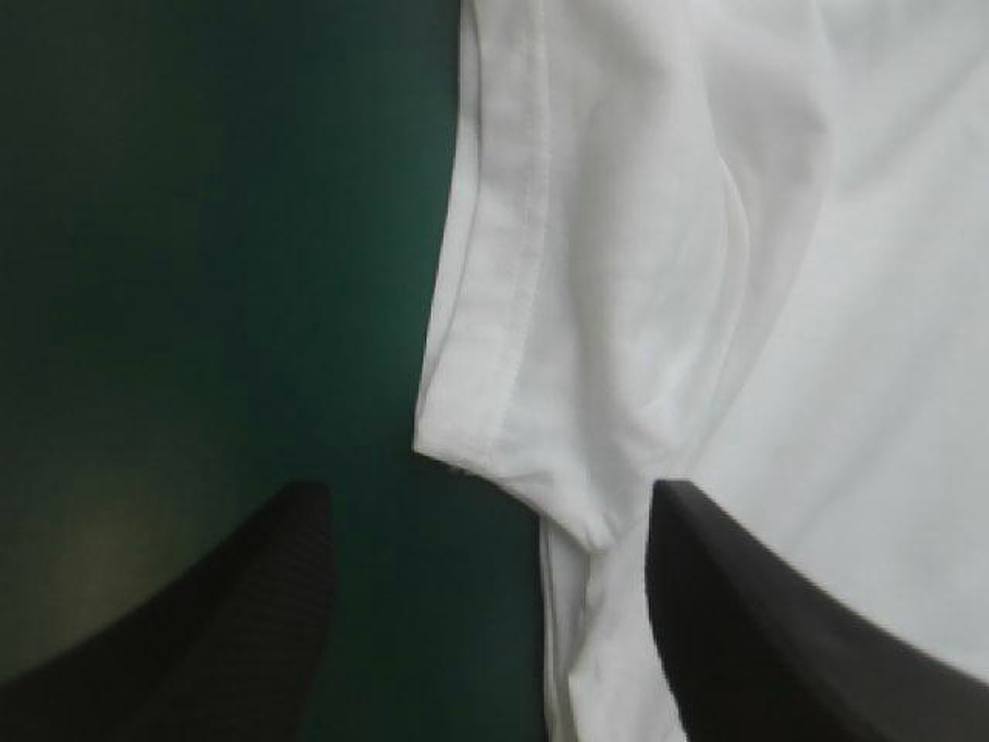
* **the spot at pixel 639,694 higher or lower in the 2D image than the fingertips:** lower
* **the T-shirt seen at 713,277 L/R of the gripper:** right
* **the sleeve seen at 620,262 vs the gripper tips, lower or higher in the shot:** higher
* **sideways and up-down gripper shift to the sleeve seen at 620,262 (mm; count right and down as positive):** (36, -15)
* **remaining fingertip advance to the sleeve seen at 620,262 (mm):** 106
